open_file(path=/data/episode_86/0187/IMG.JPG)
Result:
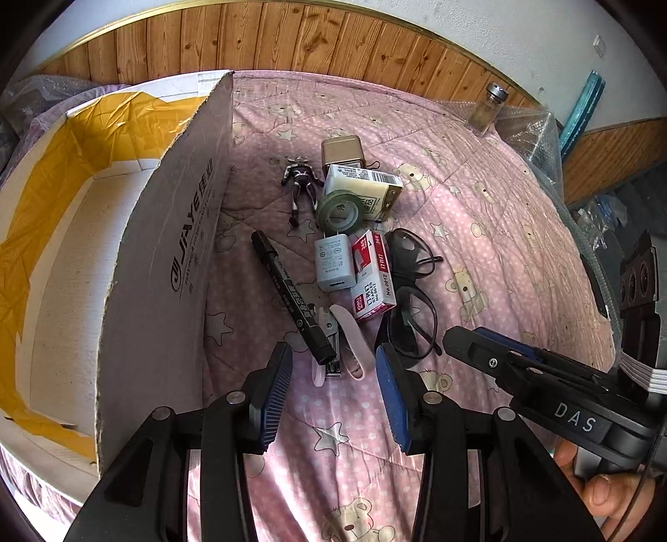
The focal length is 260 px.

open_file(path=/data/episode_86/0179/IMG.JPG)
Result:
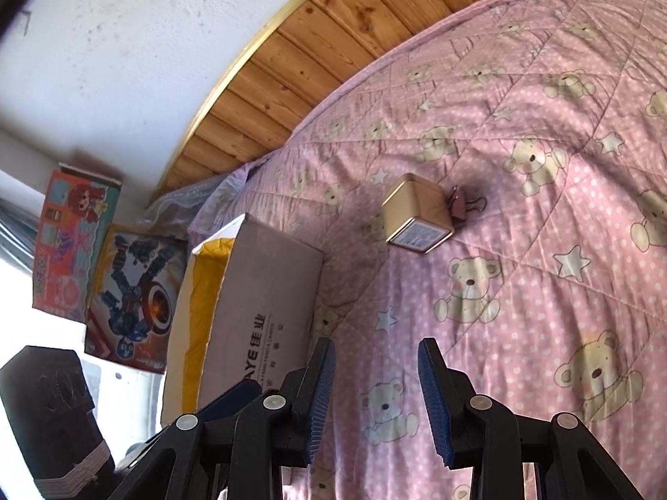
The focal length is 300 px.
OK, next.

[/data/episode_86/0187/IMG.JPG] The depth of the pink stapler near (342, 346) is 198 mm.
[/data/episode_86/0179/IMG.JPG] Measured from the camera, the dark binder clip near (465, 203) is 263 mm away.
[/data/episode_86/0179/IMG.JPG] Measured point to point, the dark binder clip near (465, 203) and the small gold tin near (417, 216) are 62 mm apart.
